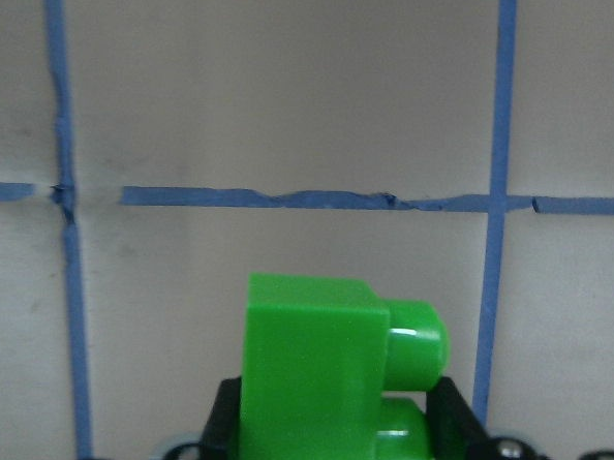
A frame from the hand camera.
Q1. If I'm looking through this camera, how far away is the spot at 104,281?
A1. 0.268 m

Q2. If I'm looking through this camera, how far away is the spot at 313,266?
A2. 0.275 m

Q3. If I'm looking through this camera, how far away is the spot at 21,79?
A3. 0.248 m

